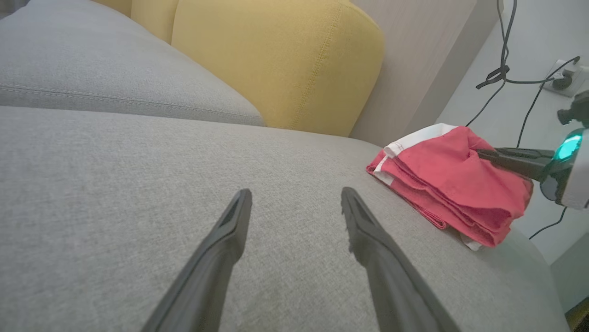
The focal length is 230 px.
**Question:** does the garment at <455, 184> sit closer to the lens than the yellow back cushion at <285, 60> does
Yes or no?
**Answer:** yes

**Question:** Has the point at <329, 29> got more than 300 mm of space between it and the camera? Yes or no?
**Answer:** yes

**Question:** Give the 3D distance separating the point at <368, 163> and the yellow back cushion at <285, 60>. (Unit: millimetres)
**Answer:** roughly 383 mm

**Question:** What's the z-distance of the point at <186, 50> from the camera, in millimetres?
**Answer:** roughly 1058 mm

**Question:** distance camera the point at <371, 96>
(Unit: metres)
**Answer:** roughly 0.741 m

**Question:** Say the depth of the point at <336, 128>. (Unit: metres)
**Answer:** roughly 0.705 m

